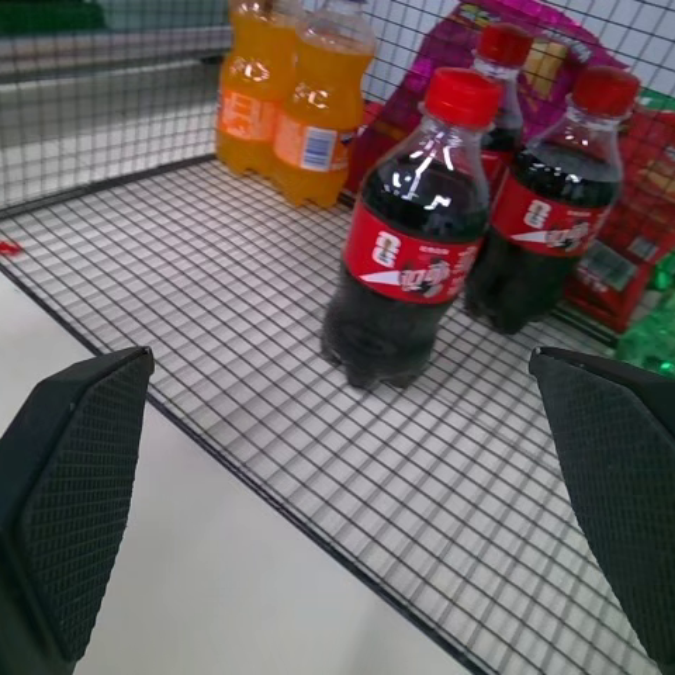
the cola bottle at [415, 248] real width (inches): 2.3
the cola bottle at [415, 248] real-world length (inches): 6.1
